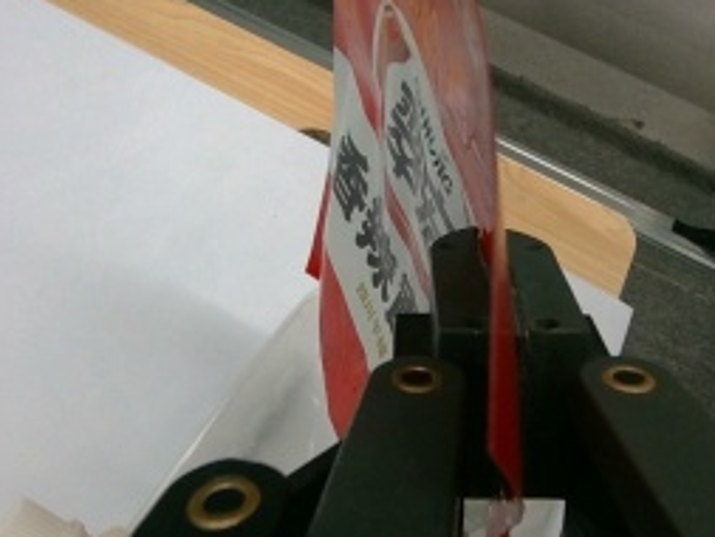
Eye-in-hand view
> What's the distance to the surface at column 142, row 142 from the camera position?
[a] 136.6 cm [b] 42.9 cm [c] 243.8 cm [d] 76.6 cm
b
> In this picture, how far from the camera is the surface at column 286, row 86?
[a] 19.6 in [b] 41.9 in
a
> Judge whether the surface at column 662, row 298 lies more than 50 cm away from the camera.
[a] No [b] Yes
b
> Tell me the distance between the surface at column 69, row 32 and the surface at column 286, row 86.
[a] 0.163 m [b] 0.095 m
a
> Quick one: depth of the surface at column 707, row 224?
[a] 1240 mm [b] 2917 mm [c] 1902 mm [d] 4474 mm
a
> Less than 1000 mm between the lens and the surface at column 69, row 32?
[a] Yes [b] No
a
